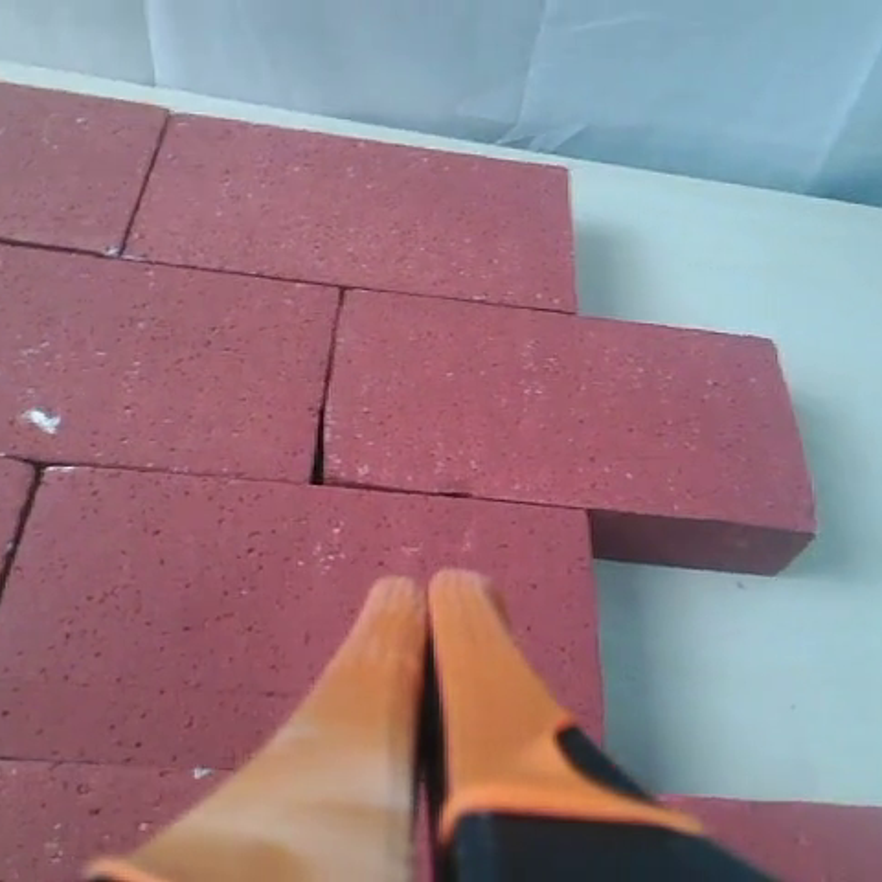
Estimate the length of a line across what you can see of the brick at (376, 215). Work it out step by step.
True span ≈ 23.2 cm
Opposite edges: (148, 185), (571, 241)
Span in pixels = √((571 − 148)² + (241 − 185)²) = 427 px
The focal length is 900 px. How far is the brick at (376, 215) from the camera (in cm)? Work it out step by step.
Distance from the camera = focal length × true span ÷ span in pixels = 900 × 23.2 ÷ 427 = 48.9 cm
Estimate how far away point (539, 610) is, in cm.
37.7
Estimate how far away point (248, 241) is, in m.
0.474
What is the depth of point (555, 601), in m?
0.380
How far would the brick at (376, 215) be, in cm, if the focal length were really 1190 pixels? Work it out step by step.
Distance from the camera = focal length × true span ÷ span in pixels = 1190 × 23.2 ÷ 427 = 64.7 cm
